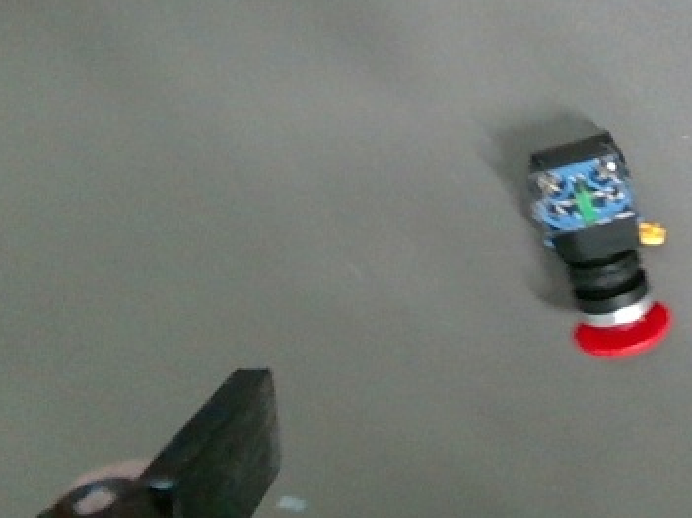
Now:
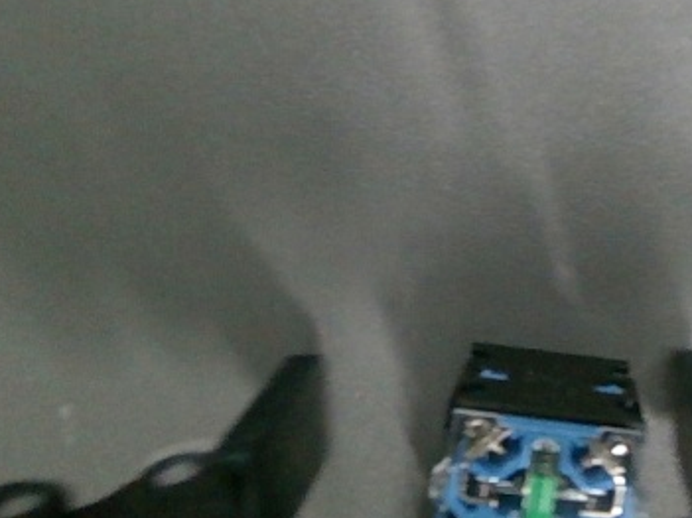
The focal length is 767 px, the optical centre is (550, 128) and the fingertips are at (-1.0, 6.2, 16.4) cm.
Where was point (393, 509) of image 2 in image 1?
[527, 248]
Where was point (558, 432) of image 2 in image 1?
[580, 168]
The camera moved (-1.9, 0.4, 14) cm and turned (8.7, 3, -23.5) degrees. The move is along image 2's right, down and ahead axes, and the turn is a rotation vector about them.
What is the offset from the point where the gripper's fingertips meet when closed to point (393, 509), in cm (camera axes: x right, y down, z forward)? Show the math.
Same point in image 1: (527, 248)
Lens distortion: small
Without the rotation = (527, 248) rotated by (-8.7, -3, 23.5) degrees = (414, 340)
Parallax in y = 340 - 509 = -169 px
Pixels from centre = 340 - 128 = 212 px
Depth = (focal length * move down - pixels from centre * move ahead) / parallax = (767 * 0.4 - 212 * 14) / (-169) = (306.8 - 2968) / (-169) = -2661.2 / (-169) = 15.7 cm
Right of the camera = (x - centre x) * depth / focal length = (393 - 550) * 15.7 / 767 = -3.2 cm
Down from the camera = (y - centre y) * depth / focal length = (509 - 128) * 15.7 / 767 = 7.8 cm
Offset = (right, down, depth) - fingertips = (-3.2, 7.8, 15.7) - (-1.0, 6.2, 16.4) = (-2.2, 1.6, -0.7) cm
Between the fingers? maybe
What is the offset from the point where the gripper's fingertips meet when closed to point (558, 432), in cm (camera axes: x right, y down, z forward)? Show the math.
Same point in image 1: (580, 168)
Lens distortion: small
Without the rotation = (580, 168) rotated by (-8.7, -3, 23.5) degrees = (498, 284)
Parallax in y = 284 - 432 = -148 px
Pixels from centre = 284 - 128 = 156 px
Depth = (focal length * move down - pixels from centre * move ahead) / parallax = (767 * 0.4 - 156 * 14) / (-148) = (306.8 - 2184) / (-148) = -1877.2 / (-148) = 12.7 cm
Right of the camera = (x - centre x) * depth / focal length = (558 - 550) * 12.7 / 767 = 0.1 cm
Down from the camera = (y - centre y) * depth / focal length = (432 - 128) * 12.7 / 767 = 5.0 cm
Offset = (right, down, depth) - fingertips = (0.1, 5.0, 12.7) - (-1.0, 6.2, 16.4) = (1.1, -1.2, -3.7) cm
Between the fingers? maybe
